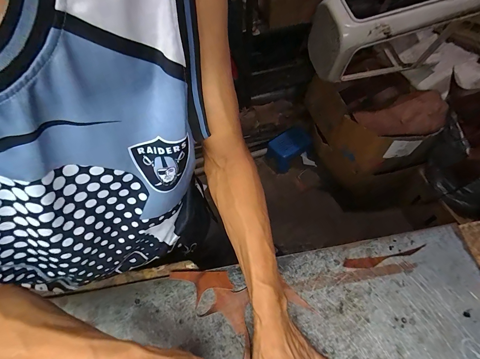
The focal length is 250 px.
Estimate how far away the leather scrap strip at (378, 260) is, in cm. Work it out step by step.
Endpoints: (343, 261), (424, 246)
True size: about 14.1 cm
Apparent size = sqrt((424 - 343)^2 + (261 - 246)^2) = 82 px
Distance from the camera = focal length * true size / apparent size = 250 * 14.1 / 82 = 43.0 cm
